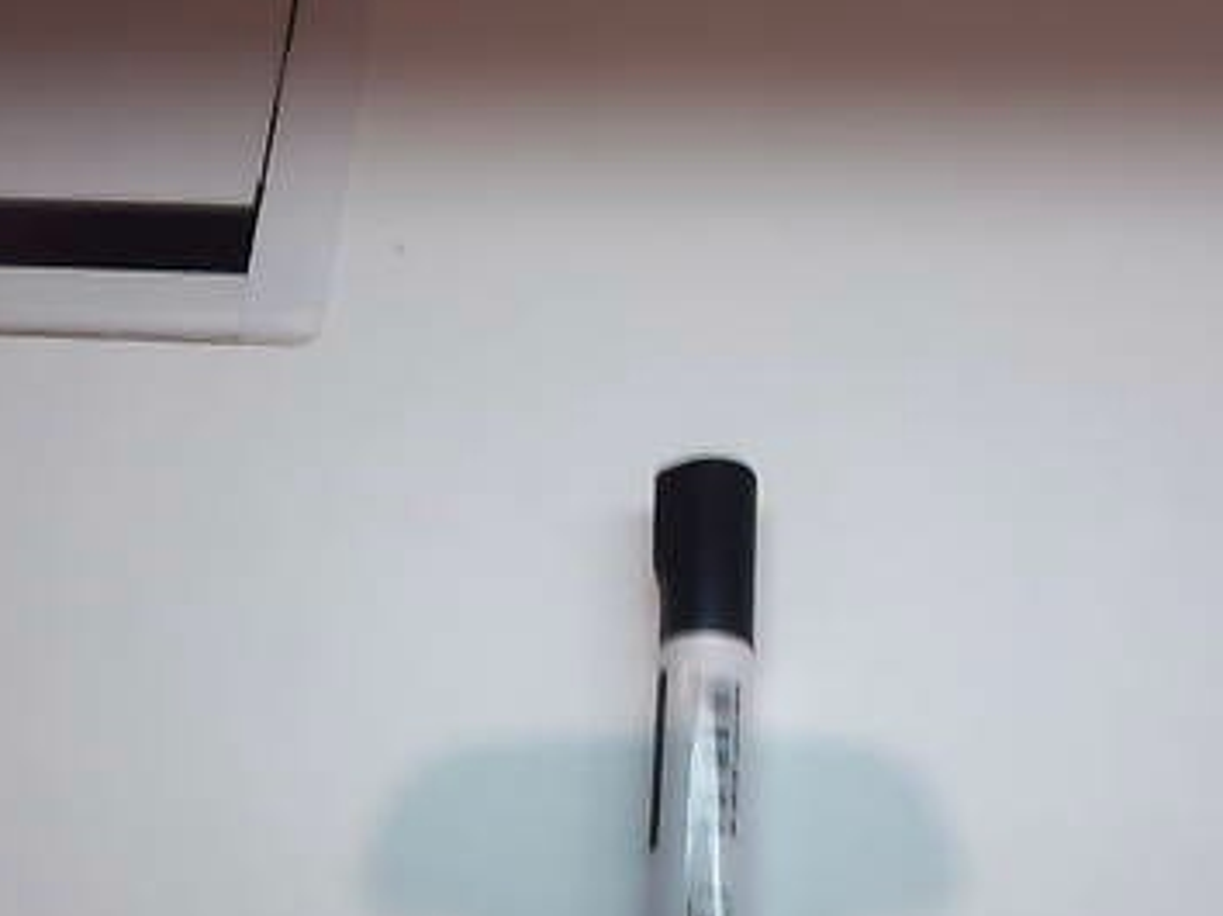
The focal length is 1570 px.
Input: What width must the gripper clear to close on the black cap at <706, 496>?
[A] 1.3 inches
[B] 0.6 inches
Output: B
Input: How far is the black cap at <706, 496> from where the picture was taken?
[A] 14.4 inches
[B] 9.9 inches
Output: B
